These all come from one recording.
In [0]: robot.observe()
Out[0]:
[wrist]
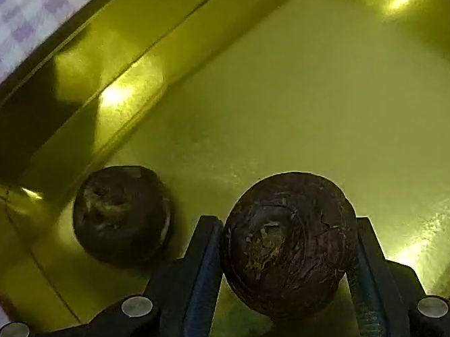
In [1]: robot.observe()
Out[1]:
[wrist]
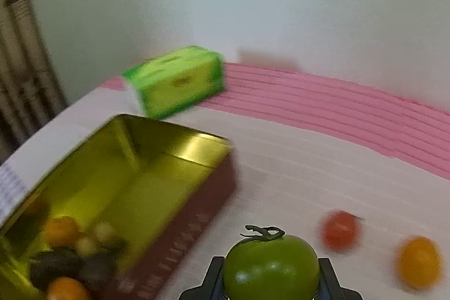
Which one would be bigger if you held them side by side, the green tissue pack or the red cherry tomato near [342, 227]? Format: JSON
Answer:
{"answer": "green tissue pack"}
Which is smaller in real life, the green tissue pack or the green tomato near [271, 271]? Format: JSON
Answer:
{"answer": "green tomato"}
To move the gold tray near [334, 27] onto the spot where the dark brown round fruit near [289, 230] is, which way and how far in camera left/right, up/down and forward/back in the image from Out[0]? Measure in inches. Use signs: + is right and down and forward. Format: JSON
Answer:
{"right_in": -0.9, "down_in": 2.9, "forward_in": -3.8}
